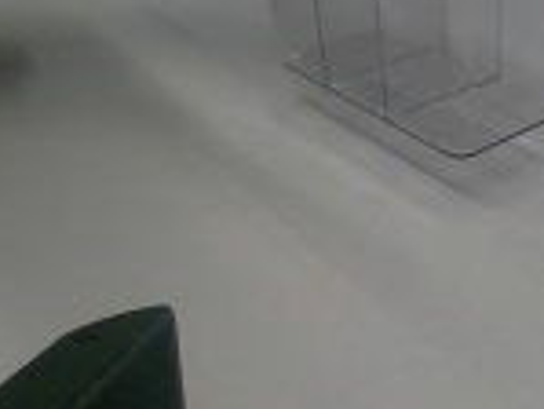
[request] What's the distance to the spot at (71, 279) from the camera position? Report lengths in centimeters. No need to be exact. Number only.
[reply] 28
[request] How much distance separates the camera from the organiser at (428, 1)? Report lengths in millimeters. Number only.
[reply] 251
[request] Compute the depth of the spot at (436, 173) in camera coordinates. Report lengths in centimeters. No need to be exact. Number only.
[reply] 31
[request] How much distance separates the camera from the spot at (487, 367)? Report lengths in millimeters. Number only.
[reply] 210
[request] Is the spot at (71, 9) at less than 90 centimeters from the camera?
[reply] yes
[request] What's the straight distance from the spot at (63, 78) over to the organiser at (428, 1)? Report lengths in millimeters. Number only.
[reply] 242
